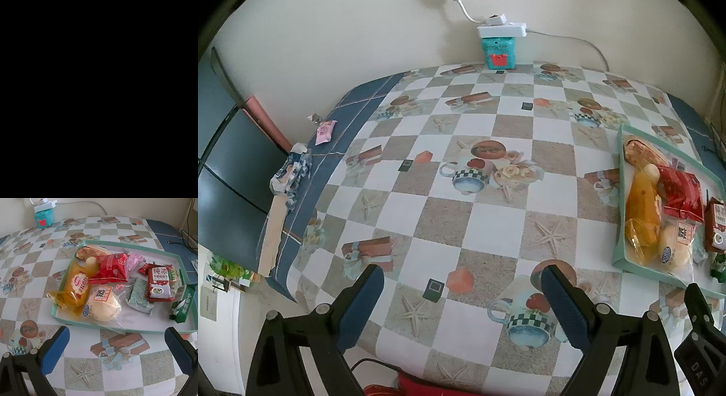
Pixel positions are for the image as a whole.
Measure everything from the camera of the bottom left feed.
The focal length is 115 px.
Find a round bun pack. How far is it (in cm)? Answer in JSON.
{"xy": [103, 305], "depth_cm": 17.1}
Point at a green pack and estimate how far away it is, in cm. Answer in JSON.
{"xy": [183, 303], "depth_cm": 18.4}
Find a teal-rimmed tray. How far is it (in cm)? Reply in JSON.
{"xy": [187, 331], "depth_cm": 18.3}
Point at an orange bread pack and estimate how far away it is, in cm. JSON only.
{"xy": [76, 287], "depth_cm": 18.5}
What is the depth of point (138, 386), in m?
0.143
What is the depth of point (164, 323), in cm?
21.2
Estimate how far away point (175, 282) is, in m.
0.226
